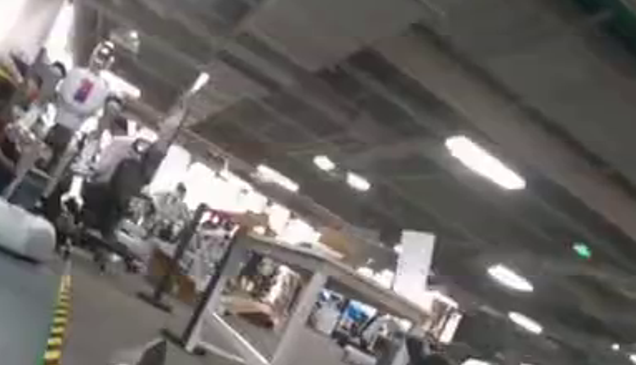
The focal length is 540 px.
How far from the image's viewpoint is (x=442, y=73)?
599.6cm

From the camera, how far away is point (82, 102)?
378.6 centimetres

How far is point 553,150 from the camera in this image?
253.35 inches

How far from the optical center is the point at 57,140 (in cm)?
384.2
